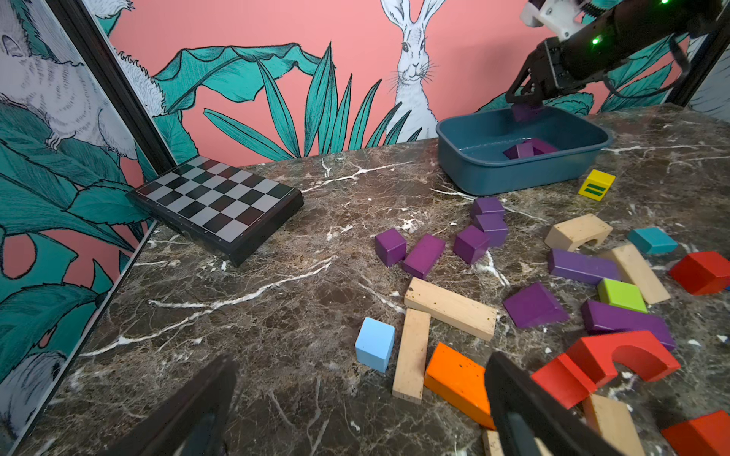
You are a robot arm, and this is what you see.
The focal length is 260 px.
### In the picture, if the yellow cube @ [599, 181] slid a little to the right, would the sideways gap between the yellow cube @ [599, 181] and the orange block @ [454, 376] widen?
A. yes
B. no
A. yes

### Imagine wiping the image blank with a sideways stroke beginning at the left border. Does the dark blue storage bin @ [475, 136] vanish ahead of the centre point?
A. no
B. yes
A. no

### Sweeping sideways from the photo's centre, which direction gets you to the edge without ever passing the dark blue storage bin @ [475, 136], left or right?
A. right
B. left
B. left

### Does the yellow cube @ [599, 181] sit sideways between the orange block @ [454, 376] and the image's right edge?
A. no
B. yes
B. yes

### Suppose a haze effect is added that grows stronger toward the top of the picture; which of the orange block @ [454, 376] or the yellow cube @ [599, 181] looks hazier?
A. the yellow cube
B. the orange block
A. the yellow cube

